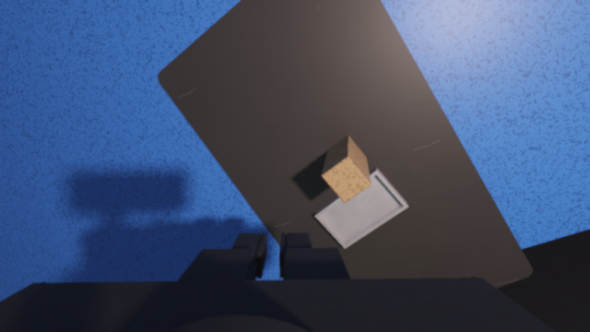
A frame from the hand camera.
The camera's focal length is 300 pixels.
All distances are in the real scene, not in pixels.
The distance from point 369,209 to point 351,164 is 111 millimeters.
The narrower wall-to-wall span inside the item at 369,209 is 46 millimeters.
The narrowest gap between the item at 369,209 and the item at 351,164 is 14 millimeters.
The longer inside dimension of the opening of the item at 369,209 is 79 millimeters.
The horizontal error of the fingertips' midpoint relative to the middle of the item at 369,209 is 78 millimeters.
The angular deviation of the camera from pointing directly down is 21°.
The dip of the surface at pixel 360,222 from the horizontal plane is 0°.
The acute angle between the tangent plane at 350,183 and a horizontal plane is 0°.
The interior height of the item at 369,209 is 8 millimeters.
